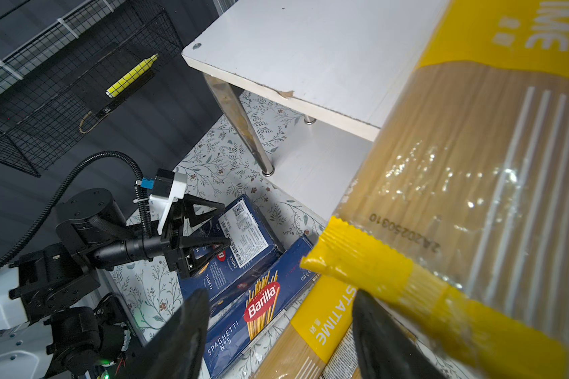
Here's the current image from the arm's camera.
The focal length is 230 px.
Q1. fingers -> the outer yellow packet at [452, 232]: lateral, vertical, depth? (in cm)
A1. right 6.6 / up 3.0 / forward 0.4

